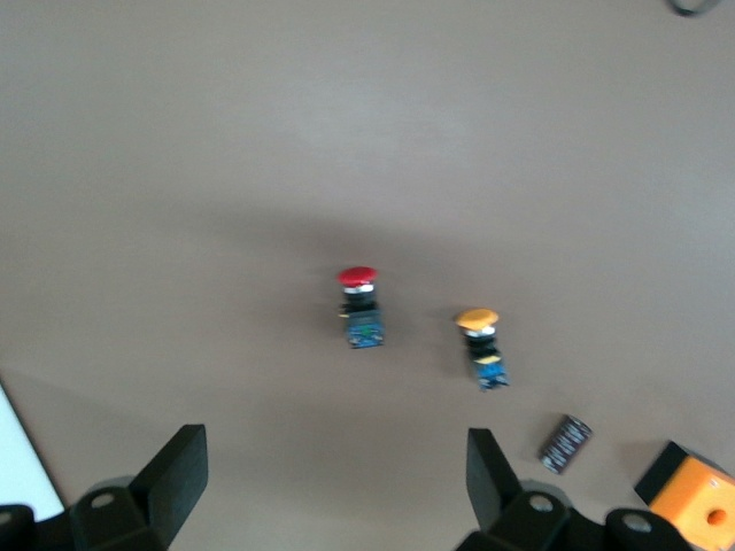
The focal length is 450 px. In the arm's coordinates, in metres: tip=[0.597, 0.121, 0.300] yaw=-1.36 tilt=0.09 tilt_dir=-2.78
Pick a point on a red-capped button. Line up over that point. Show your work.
Red-capped button: at (356, 276)
Going straight down, the gripper lands at: (352, 281)
Error right in the picture ≈ 0.005 m
Error up in the picture ≈ 0.003 m
Picture right, in the arm's axes = (cos(yaw), sin(yaw)) = (cos(-1.36), sin(-1.36)) = (0.209, -0.978)
Picture up, in the arm's axes = (-sin(yaw), cos(yaw)) = (0.978, 0.209)
Move = error right * picture right + error up * picture up = 0.005 * (0.209, -0.978) + 0.003 * (0.978, 0.209) = (0.004, -0.004) m
Target = tip + move = (0.597, 0.121) + (0.004, -0.004) = (0.601, 0.117) m
Distance to move = sqrt(0.004^2 + (-0.004)^2) = 0.006 m
Already lined up (within 0.02 m)? 0.006 < 0.02, so yes
